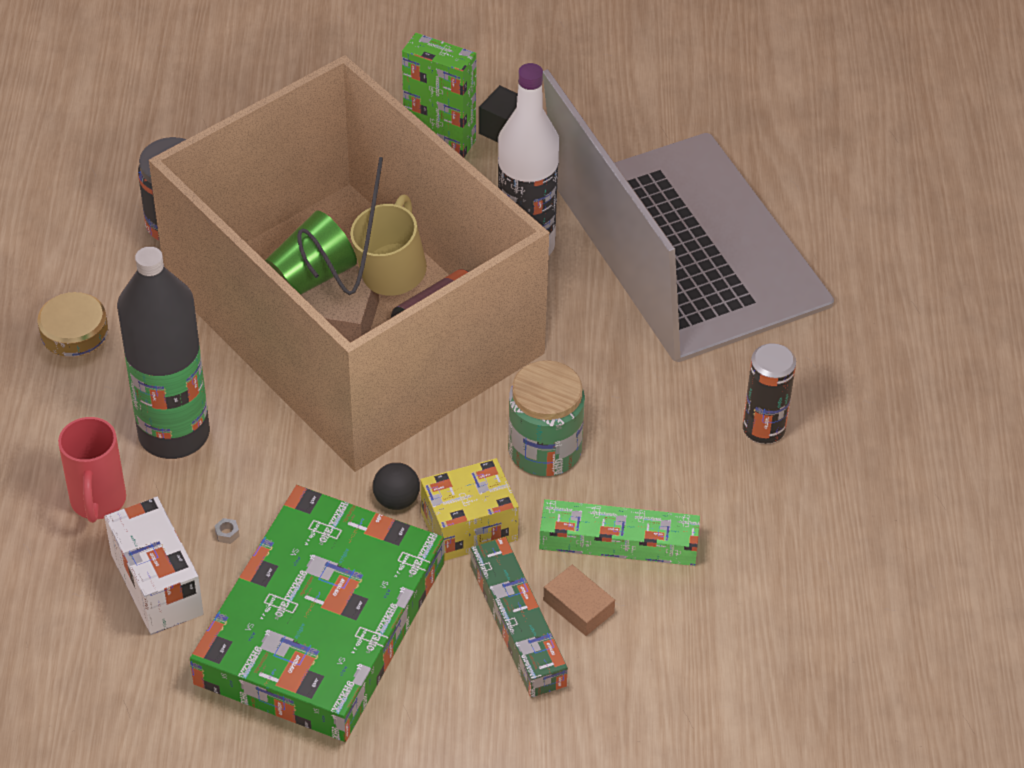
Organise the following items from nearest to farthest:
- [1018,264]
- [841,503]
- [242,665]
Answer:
[242,665], [841,503], [1018,264]

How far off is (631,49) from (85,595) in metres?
1.153

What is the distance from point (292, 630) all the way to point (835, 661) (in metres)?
0.617

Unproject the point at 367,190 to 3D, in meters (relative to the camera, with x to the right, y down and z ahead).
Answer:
(-0.190, -0.255, 3.237)

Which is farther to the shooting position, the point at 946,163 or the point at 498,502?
the point at 946,163

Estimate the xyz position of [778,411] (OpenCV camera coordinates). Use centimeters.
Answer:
(32.0, 3.3, 294.9)

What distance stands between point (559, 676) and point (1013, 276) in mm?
876

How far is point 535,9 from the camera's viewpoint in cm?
350.8

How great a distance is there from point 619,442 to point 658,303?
0.599 ft

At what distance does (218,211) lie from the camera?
312.3 cm

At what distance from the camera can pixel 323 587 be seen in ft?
9.139

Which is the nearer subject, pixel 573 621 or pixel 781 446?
pixel 573 621

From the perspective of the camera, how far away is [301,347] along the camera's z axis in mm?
2899

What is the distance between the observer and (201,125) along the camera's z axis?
3345 millimetres

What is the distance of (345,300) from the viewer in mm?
3053

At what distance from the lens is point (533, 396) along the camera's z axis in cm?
288.5

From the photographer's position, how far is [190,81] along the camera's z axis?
3401mm
